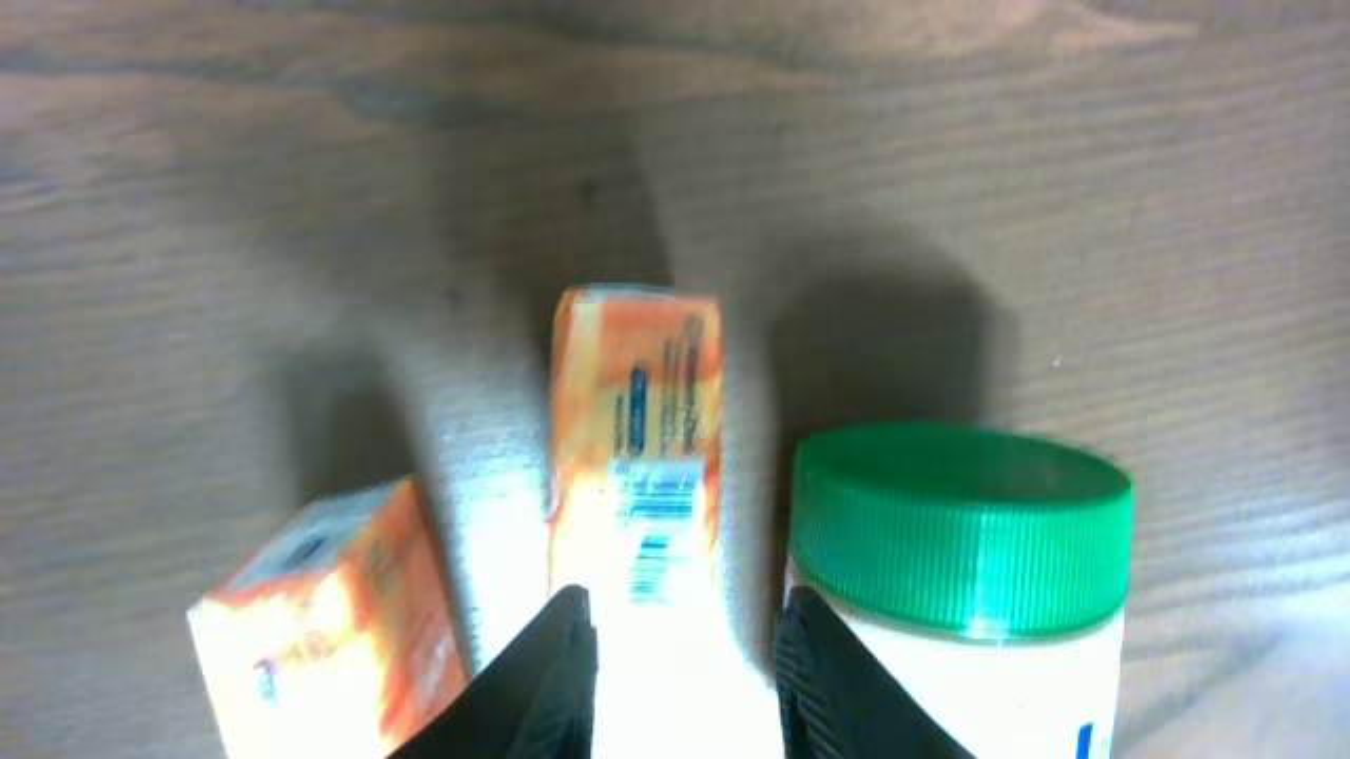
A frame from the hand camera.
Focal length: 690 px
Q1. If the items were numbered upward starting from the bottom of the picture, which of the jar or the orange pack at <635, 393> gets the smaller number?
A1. the jar

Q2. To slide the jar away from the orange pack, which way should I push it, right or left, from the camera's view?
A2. right

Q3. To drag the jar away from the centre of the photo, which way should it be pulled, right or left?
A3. right

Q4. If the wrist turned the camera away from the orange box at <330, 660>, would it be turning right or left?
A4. right

